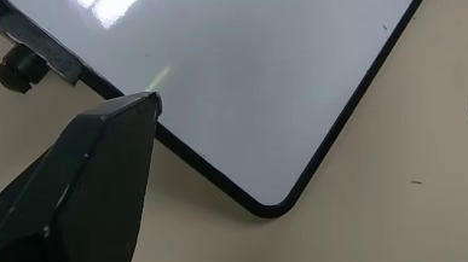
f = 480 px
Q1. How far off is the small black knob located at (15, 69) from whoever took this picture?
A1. 0.132 metres.

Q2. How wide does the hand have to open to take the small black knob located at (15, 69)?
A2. 0.013 metres.

